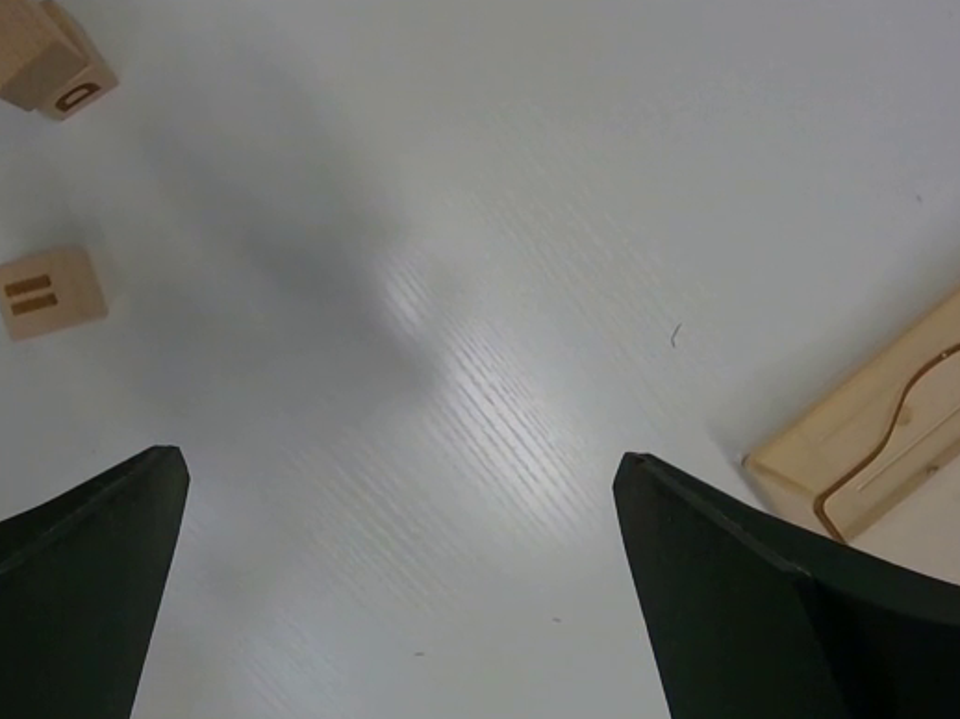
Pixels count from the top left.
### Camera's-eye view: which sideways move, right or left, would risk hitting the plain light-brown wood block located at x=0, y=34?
left

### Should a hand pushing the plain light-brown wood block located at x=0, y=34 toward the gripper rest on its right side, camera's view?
no

